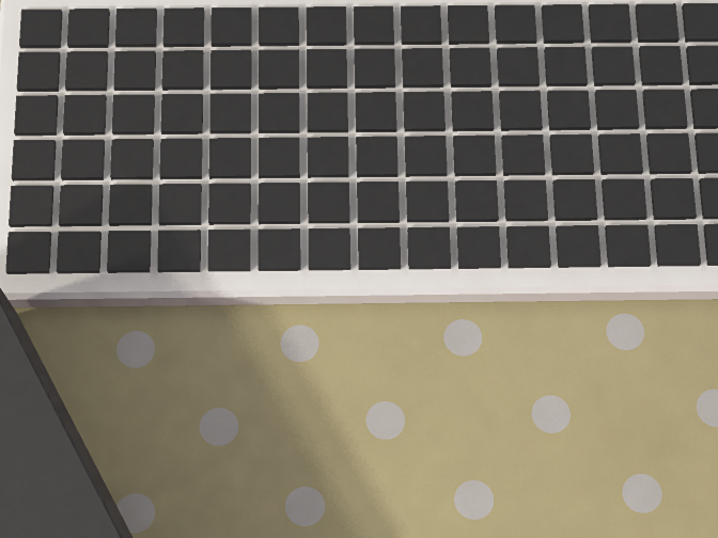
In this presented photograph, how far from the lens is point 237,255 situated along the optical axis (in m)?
0.573

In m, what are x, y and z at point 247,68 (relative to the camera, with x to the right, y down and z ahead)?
(-0.044, -0.079, 0.598)

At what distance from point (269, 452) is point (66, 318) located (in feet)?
0.310

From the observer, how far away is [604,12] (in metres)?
0.609

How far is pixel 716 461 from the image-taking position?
56.8 cm

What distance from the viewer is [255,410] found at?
0.571 metres

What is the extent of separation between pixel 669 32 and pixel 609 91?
36 mm

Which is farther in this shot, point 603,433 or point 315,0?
point 315,0

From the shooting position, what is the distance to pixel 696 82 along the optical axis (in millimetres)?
601

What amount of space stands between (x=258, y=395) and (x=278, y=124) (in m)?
0.106

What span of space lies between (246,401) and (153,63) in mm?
140

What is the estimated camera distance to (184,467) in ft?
1.849

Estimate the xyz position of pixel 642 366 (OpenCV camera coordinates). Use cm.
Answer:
(10.8, 3.7, 57.9)

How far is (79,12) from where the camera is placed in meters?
0.605

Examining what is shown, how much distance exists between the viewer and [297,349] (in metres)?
0.579

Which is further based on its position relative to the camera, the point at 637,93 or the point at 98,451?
the point at 637,93

